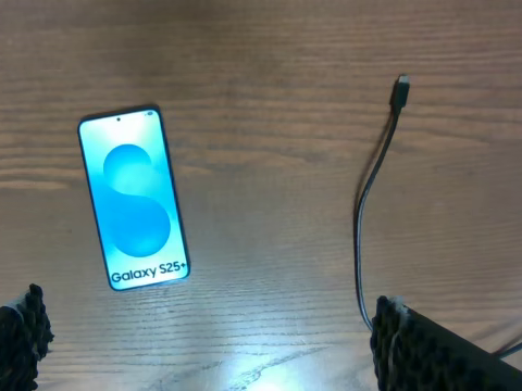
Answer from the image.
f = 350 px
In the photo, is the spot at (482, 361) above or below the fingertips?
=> below
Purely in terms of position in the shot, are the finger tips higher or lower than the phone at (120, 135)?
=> lower
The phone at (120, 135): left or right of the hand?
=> left
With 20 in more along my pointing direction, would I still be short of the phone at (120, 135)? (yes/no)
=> no
